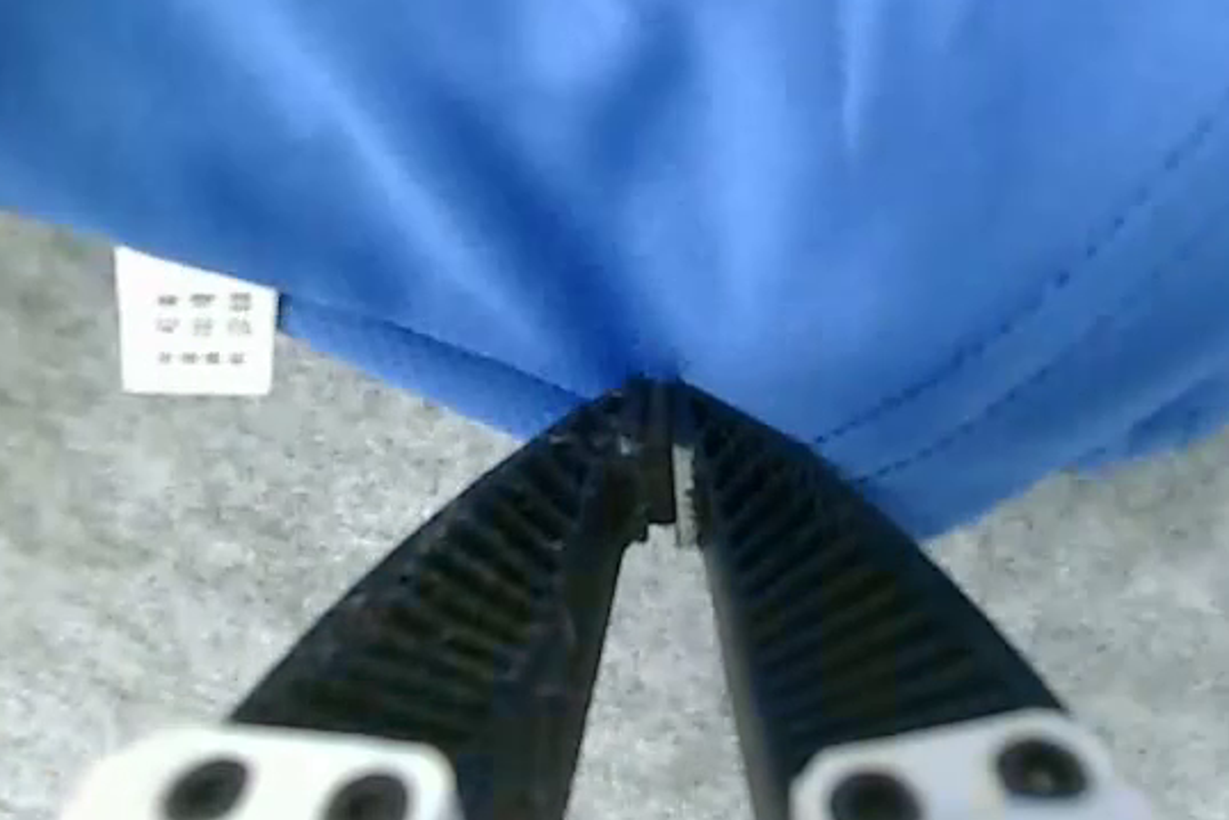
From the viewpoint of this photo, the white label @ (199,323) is 5.1 inches away.
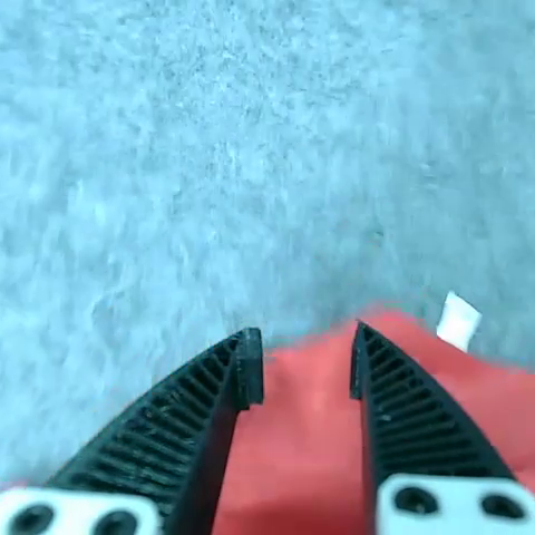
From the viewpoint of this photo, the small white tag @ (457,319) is 6.8 inches away.
